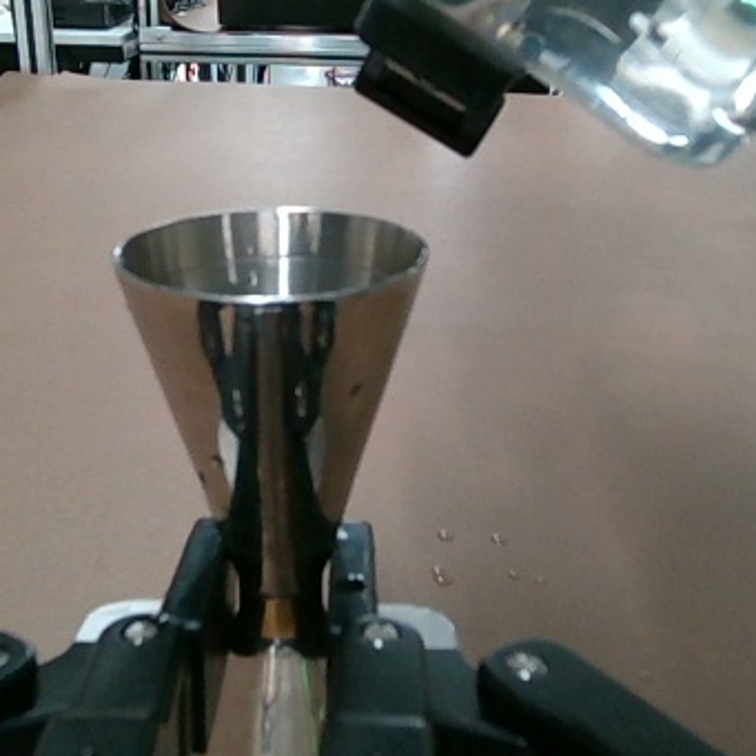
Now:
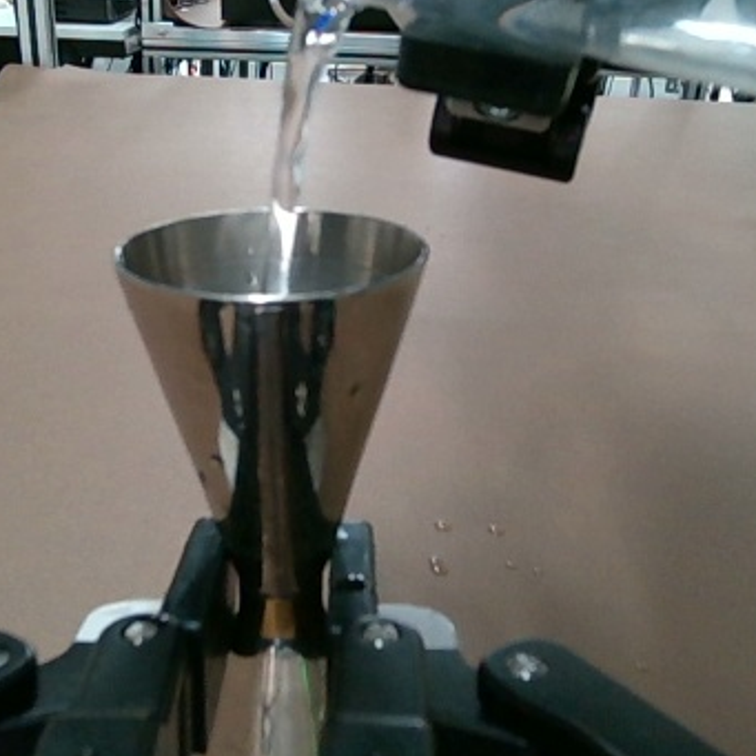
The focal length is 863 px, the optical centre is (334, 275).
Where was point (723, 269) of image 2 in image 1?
[722, 272]
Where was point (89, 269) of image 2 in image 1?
[89, 274]
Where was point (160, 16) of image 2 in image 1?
[157, 21]
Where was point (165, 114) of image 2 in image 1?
[163, 119]
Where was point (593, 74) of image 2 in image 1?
moved
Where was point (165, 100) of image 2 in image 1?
[163, 106]
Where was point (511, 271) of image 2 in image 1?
[510, 276]
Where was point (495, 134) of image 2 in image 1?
moved
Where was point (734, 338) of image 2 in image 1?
[734, 341]
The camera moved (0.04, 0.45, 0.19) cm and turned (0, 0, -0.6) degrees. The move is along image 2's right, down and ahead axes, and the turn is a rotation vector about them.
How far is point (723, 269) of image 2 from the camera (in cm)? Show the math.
Match in image 1: (722, 272)
Lens distortion: small
With the camera's turn undone = (722, 272) rotated by (0, 0, 0.6) degrees = (722, 276)
Parallax in y = 276 - 269 = 7 px, too small to triangulate
Estimated depth ≈ 60.1 cm
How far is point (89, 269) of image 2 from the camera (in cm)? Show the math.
Match in image 1: (89, 274)
Lens distortion: small
With the camera's turn undone = (89, 274) rotated by (0, 0, 0.6) degrees = (89, 271)
Parallax in y = 271 - 269 = 2 px, too small to triangulate
Estimated depth ≈ 55.8 cm
